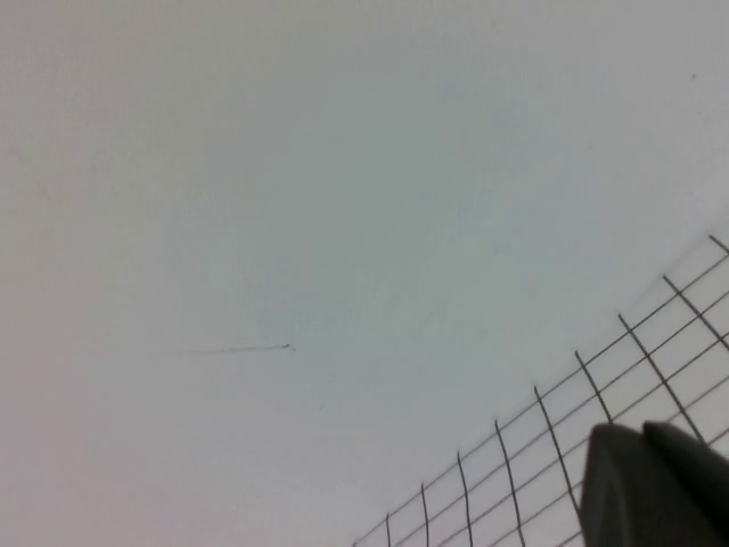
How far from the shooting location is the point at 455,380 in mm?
525

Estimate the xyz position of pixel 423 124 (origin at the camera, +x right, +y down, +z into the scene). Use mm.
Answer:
(37, -99, 421)

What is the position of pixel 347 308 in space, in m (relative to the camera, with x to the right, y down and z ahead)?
(-0.010, 0.014, 0.485)

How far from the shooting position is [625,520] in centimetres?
9.2

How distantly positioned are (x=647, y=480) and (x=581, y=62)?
0.364 metres

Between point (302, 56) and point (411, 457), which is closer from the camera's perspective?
point (302, 56)

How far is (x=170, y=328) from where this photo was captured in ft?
1.583

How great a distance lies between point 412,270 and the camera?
473mm

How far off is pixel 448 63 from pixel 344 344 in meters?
0.207

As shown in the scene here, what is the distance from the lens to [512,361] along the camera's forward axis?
521 millimetres

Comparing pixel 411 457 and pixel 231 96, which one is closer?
pixel 231 96

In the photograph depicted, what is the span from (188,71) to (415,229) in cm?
17.0

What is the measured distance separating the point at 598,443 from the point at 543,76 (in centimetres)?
34.4

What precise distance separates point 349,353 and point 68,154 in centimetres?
22.7

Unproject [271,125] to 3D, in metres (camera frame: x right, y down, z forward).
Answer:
(-0.054, -0.097, 0.414)

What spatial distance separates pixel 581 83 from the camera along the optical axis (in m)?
0.417

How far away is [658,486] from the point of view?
0.094 m

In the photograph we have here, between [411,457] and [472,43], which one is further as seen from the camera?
[411,457]

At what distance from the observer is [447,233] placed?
46.1 cm

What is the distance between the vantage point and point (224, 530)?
23.17 inches

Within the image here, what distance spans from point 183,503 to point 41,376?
0.518 feet
